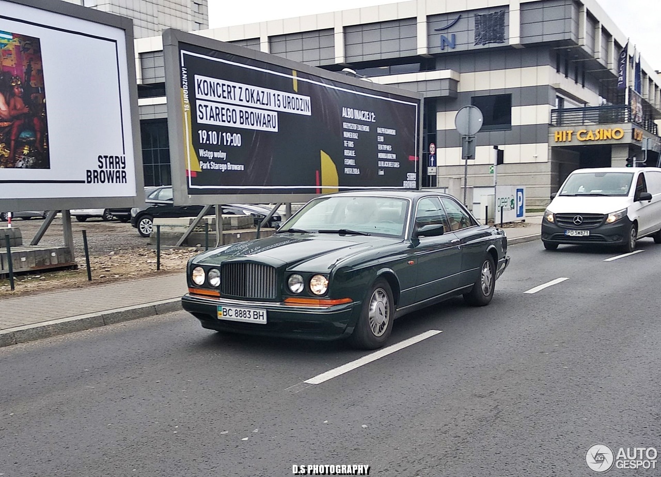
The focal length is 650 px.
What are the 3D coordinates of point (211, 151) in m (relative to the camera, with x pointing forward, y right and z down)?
(12.14, -2.22, -1.62)

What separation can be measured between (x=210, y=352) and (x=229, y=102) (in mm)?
7352

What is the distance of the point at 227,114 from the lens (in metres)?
12.5

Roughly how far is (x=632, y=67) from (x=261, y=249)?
55001 millimetres

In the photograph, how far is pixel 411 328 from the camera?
287 inches

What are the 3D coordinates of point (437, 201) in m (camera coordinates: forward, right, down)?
(8.12, 1.34, -0.46)

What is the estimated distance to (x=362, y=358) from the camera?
5965 mm

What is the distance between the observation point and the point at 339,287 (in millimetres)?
5805

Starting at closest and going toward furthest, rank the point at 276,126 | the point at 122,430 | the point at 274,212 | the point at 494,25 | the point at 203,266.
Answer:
the point at 122,430 < the point at 203,266 < the point at 276,126 < the point at 274,212 < the point at 494,25

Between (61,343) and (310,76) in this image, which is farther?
(310,76)

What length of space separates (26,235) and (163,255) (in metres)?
9.51

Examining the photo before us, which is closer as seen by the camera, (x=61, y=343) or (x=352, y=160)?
(x=61, y=343)

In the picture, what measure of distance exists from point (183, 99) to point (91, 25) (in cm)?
203

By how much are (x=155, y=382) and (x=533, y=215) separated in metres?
29.5

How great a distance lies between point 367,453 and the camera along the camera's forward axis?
3.84m

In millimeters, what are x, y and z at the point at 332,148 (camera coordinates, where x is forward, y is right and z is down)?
(15531, 56, -2152)

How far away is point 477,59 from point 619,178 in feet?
92.6

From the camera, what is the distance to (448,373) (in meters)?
5.50

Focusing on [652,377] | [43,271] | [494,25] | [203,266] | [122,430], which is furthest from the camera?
[494,25]

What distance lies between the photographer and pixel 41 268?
11.2 m

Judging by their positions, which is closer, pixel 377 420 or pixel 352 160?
pixel 377 420

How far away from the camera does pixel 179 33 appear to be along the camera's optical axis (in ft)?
37.6

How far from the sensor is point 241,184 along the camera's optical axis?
1284 cm
